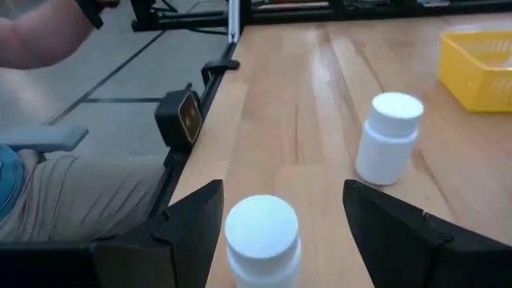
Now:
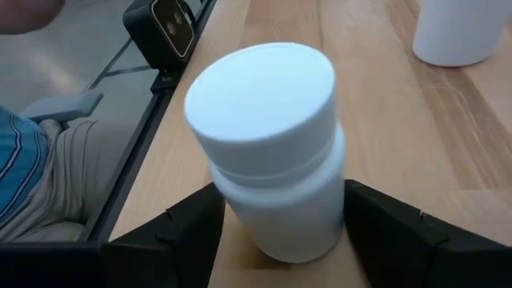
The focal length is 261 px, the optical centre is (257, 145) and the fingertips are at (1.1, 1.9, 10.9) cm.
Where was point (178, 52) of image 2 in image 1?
[190, 139]
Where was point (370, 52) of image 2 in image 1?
[328, 162]
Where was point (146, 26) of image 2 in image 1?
[172, 121]
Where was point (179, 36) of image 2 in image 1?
[192, 126]
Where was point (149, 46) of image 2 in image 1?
[169, 131]
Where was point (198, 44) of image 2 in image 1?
[203, 127]
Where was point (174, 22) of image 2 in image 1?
[189, 116]
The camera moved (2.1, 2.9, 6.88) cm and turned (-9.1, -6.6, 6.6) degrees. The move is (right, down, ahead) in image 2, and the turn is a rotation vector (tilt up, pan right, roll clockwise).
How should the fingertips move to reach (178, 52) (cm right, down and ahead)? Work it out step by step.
In image 1: (190, 139)
Lens distortion: small
Without the rotation = (190, 139) rotated by (9.1, 6.6, -6.6) degrees = (218, 104)
Shift in y = 104 - 52 = 52 px
Pixels from centre = 104 - 145 = -41 px
Depth = (focal length × move down - pixels from centre × move ahead) / shift = (261 × 2.9 - (-41) × 6.88) / 52 = (756.9 - (-282.08)) / 52 = 1038.98 / 52 = 20.0 cm
Right of the camera = (x - centre x) × depth / focal length = (178 - 257) × 20.0 / 261 = -6.1 cm
Down from the camera = (y - centre y) × depth / focal length = (52 - 145) × 20.0 / 261 = -7.1 cm
From the fingertips = (right, down, depth) - fingertips = (-6.1, -7.1, 20.0) - (1.1, 1.9, 10.9) = (-7.2, -9.0, 9.1) cm
Between the fingers? no
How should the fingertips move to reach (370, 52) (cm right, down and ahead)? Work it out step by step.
In image 1: (328, 162)
Lens distortion: small
Without the rotation = (328, 162) rotated by (9.1, 6.6, -6.6) degrees = (361, 110)
Shift in y = 110 - 52 = 58 px
Pixels from centre = 110 - 145 = -35 px
Depth = (focal length × move down - pixels from centre × move ahead) / shift = (261 × 2.9 - (-35) × 6.88) / 58 = (756.9 - (-240.8)) / 58 = 997.7 / 58 = 17.2 cm
Right of the camera = (x - centre x) × depth / focal length = (370 - 257) × 17.2 / 261 = 7.4 cm
Down from the camera = (y - centre y) × depth / focal length = (52 - 145) × 17.2 / 261 = -6.1 cm
From the fingertips = (right, down, depth) - fingertips = (7.4, -6.1, 17.2) - (1.1, 1.9, 10.9) = (6.3, -8.0, 6.3) cm
Between the fingers? no
